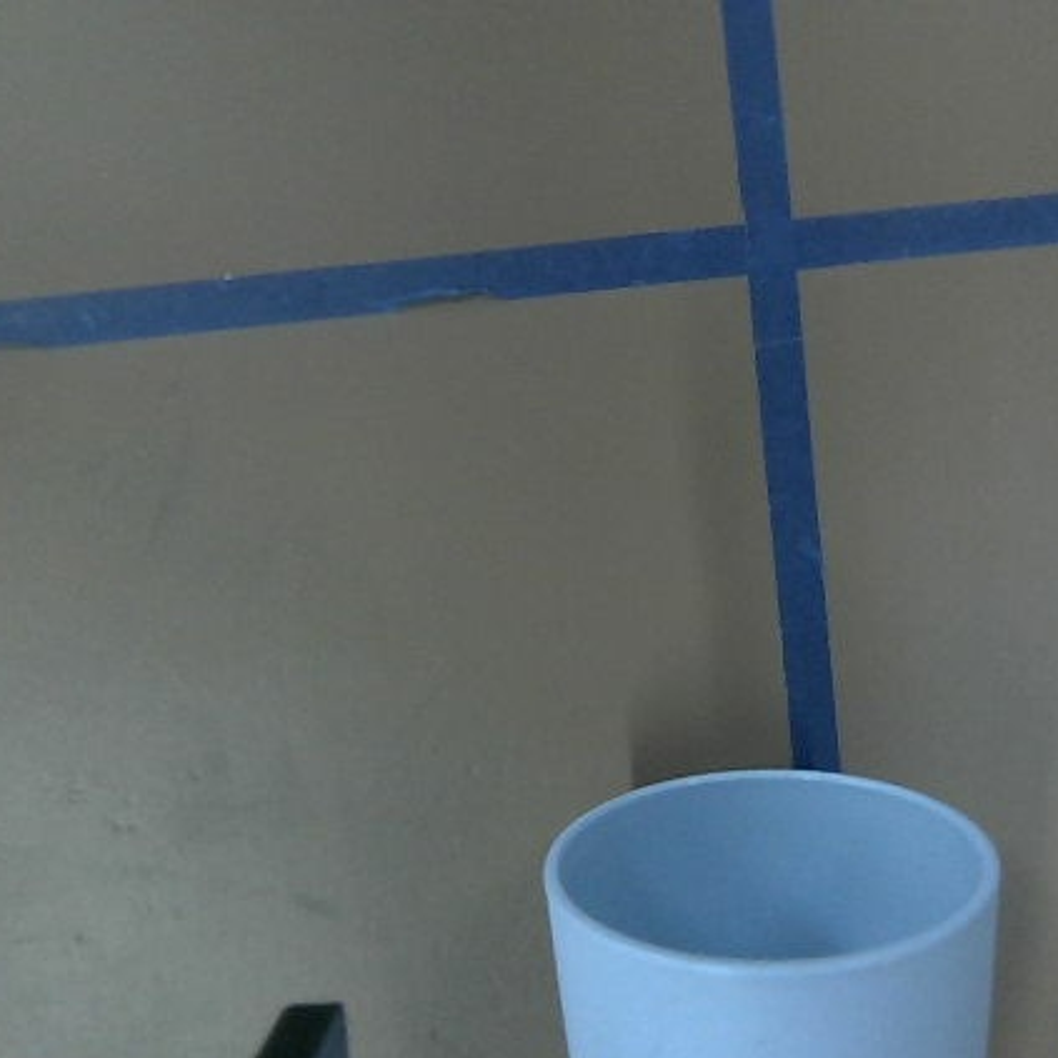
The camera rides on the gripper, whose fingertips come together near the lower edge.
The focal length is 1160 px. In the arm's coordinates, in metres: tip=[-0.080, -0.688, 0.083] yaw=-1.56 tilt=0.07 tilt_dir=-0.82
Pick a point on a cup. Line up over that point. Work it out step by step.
Cup: at (776, 936)
Where the gripper would land: (686, 978)
Error right in the image ~ 0.024 m
Error up in the image ~ -0.014 m (measured parallel to the ground, though from here the point appears above the landing spot)
Image right, in the arm's axes = (cos(yaw), sin(yaw)) = (cos(-1.56), sin(-1.56)) = (0.011, -1.000)
Image up, in the arm's axes = (-sin(yaw), cos(yaw)) = (1.000, 0.011)
Move = error right * image right + error up * image up = 0.024 * (0.011, -1.000) + (-0.014) * (1.000, 0.011) = (-0.014, -0.024) m
Target = tip + move = (-0.080, -0.688) + (-0.014, -0.024) = (-0.094, -0.712) m
Distance to move = sqrt((-0.014)**2 + (-0.024)**2) = 0.028 m
Lined up already (within 0.02 m)? 0.028 >= 0.02, so no
